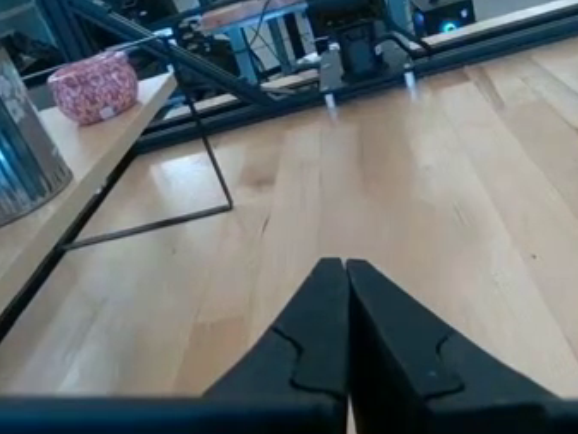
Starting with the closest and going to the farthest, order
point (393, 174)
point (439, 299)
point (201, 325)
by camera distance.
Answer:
point (439, 299) → point (201, 325) → point (393, 174)

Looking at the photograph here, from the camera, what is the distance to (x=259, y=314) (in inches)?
15.81

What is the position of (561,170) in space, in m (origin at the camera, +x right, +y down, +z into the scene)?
(0.218, -0.037, 0.438)

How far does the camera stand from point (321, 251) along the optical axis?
0.446 meters

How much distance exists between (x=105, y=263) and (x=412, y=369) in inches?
20.33

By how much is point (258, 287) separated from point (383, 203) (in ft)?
0.440

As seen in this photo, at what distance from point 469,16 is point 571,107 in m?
2.328

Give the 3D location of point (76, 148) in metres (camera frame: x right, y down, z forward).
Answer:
(-0.141, -0.046, 0.369)

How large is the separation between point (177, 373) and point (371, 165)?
280 mm

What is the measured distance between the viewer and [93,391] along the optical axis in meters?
0.387

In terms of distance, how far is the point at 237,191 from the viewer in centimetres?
59.4

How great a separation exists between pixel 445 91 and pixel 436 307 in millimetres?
375

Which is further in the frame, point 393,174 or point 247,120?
point 247,120

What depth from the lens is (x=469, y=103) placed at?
0.602 meters

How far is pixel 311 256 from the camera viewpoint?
17.54 inches

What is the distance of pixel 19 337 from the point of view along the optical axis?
479mm

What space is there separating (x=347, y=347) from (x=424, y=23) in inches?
109.20

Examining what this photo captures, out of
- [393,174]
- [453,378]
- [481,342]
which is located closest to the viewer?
[453,378]

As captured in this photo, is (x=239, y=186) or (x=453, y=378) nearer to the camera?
(x=453, y=378)

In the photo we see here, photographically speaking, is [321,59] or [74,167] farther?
[321,59]

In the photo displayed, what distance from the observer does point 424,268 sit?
39.0cm

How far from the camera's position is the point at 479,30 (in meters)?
0.761

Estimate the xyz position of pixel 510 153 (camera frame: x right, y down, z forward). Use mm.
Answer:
(196, -56, 486)
